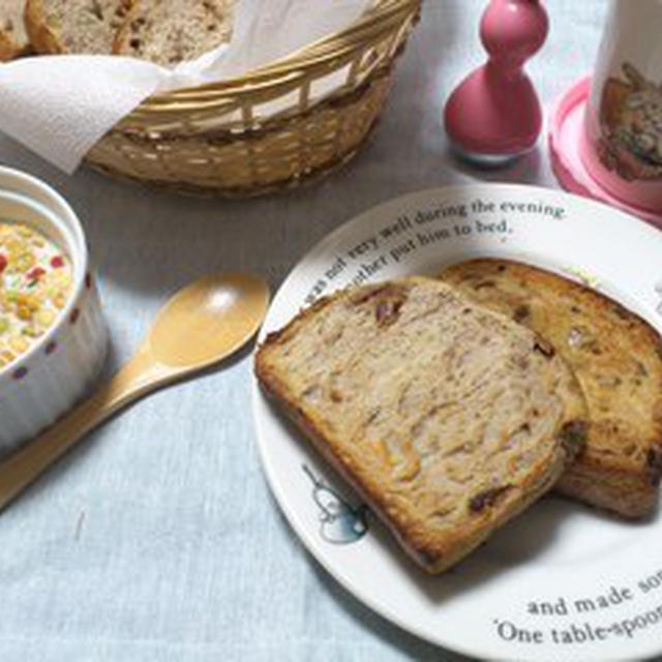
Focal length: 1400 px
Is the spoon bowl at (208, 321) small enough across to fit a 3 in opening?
yep

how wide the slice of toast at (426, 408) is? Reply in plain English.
The slice of toast at (426, 408): about 4 in.

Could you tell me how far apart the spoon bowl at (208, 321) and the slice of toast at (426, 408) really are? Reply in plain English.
I'd say 4 in.

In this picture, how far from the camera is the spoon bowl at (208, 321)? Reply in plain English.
About 21 in.

